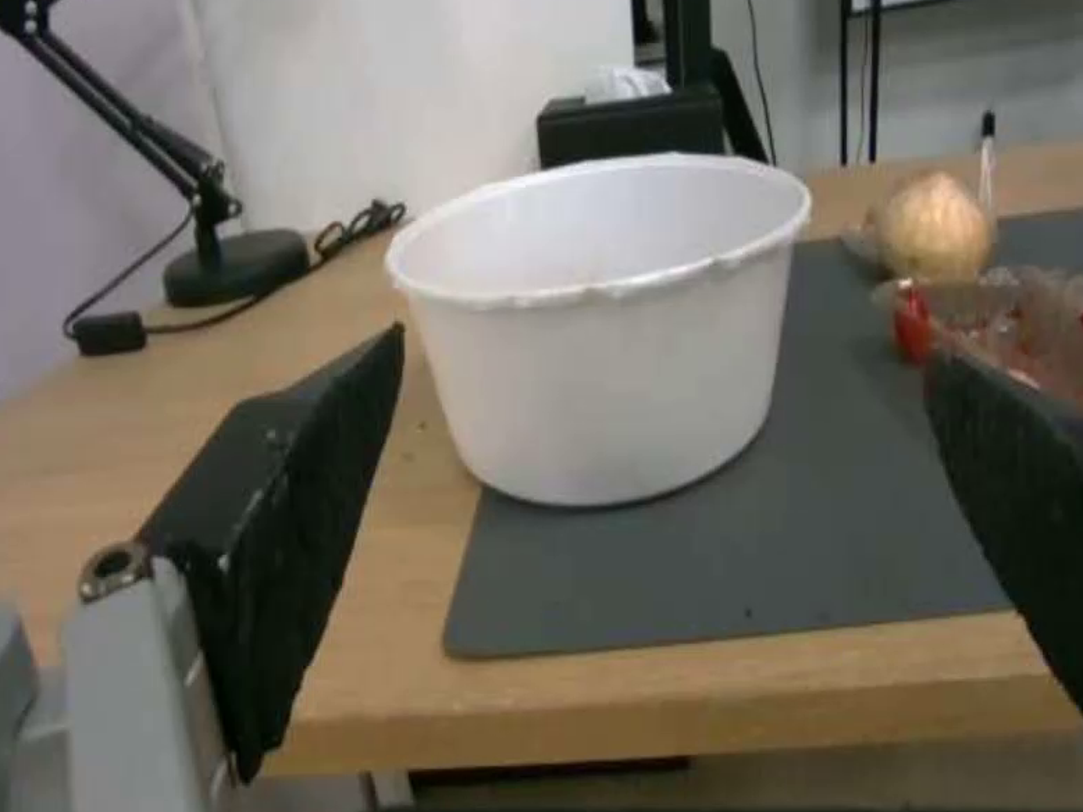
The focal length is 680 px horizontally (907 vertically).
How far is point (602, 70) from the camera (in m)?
0.780
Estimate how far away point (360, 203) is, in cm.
88.4
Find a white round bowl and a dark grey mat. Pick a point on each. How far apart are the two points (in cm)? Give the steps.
White round bowl: pixel (609, 324), depth ≈ 28.5 cm
Dark grey mat: pixel (804, 534), depth ≈ 30.1 cm
Difference across the image ≈ 11.1 cm
Depth difference = 30.1 - 28.5 = 1.6 cm
Total distance = sqrt(difference across the image^2 + depth difference^2) = sqrt(11.1^2 + 1.6^2) = 11.2 cm
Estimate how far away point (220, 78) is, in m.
0.848
